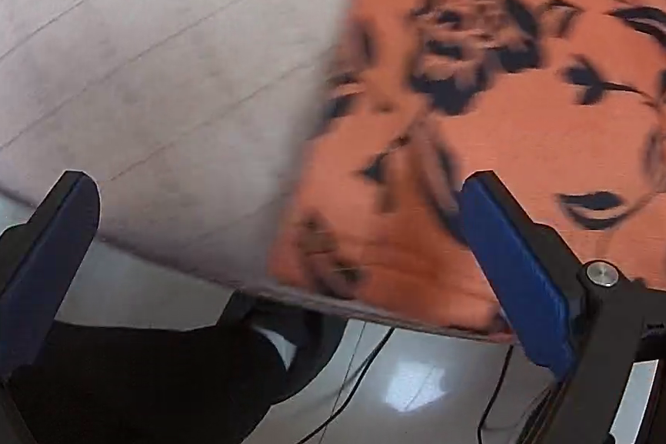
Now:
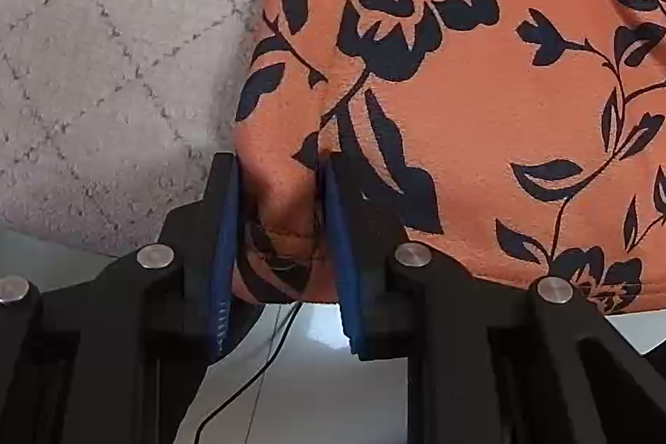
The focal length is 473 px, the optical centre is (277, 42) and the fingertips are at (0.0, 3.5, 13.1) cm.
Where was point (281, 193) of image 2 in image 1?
[349, 205]
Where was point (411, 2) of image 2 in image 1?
[466, 49]
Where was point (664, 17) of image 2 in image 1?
out of view
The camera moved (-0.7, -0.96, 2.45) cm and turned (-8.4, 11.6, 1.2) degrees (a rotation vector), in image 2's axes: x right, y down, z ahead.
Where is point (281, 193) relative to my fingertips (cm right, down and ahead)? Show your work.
In image 1: (349, 205)
Lens distortion: small
Corrected for the turn = (349, 205) rotated by (8.4, -11.6, -1.2) degrees = (254, 129)
Shift in y = 129 - 193 = -64 px
Pixels from centre = 129 - 42 = 87 px
Depth = (focal length · move down - pixels from centre · move ahead) / shift = (473 · (-0.96) - 87 · 2.45) / (-64) = (-454.08 - 213.15) / (-64) = -667.23 / (-64) = 10.4 cm
Right of the camera = (x - centre x) · depth / focal length = (281 - 277) · 10.4 / 473 = 0.1 cm
Down from the camera = (y - centre y) · depth / focal length = (193 - 42) · 10.4 / 473 = 3.3 cm
From the fingertips = (right, down, depth) - fingertips = (0.1, 3.3, 10.4) - (0.0, 3.5, 13.1) = (0.1, -0.2, -2.7) cm
If I closed now, would that point be between the fingertips? maybe
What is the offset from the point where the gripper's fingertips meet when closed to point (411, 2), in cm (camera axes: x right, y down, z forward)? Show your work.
In image 1: (466, 49)
Lens distortion: too large to triangulate
Depth by eye ≈ 13.6 cm
Right of the camera ≈ 4.0 cm
Down from the camera ≈ -1.2 cm
From the fingertips = (right, down, depth) - fingertips = (4.0, -1.2, 13.6) - (0.0, 3.5, 13.1) = (4.0, -4.7, 0.5) cm
If I closed now, would that point be between the fingertips? no
